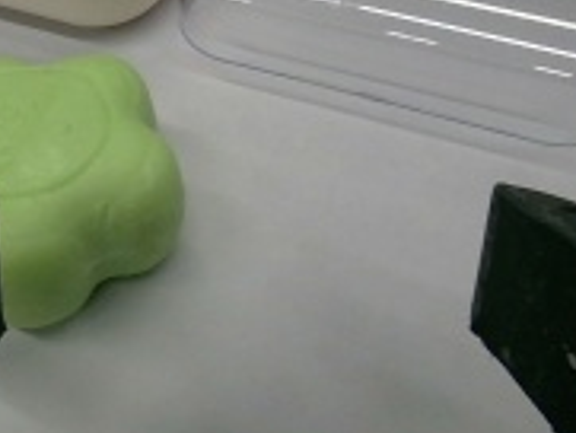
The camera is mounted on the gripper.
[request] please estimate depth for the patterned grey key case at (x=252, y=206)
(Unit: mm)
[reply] Not in this picture.
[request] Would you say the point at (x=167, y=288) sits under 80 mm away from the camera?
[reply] Nope.
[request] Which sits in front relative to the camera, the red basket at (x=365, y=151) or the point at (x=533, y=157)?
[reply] No red basket in this image.
